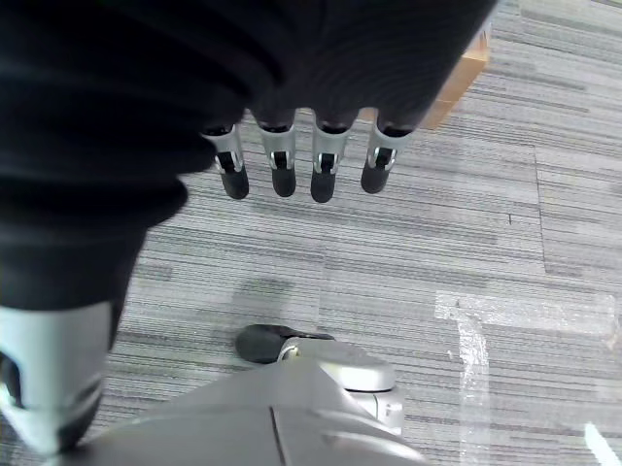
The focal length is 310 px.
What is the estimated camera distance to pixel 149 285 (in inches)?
23.31

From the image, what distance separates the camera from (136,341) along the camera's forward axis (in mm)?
572

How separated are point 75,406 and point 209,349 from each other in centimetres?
50.6

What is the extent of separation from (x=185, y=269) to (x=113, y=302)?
53.6 cm

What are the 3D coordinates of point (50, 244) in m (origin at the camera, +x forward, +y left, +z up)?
(0.070, 0.056, 0.001)

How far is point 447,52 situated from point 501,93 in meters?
0.888

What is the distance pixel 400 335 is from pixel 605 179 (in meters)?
0.655

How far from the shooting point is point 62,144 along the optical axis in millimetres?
66

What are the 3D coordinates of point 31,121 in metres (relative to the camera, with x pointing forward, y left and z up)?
(0.063, 0.055, 0.026)

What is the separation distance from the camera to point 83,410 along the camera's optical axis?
0.102 meters

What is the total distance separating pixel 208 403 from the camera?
0.582ft

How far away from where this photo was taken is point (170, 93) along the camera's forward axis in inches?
2.93

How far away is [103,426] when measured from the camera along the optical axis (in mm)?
540

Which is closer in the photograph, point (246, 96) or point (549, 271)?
point (246, 96)

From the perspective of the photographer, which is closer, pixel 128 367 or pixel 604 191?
pixel 128 367

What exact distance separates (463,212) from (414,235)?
0.130 metres

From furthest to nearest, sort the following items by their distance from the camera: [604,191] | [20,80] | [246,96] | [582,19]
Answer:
[582,19] > [604,191] > [246,96] > [20,80]

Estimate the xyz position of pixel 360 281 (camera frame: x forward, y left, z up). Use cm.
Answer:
(62.5, -13.1, -6.8)

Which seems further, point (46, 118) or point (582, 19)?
point (582, 19)

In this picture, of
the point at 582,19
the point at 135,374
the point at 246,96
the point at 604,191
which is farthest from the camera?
the point at 582,19

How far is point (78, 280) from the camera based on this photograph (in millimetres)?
80

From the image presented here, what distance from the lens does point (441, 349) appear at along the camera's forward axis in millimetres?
610

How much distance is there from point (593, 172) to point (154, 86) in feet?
3.344
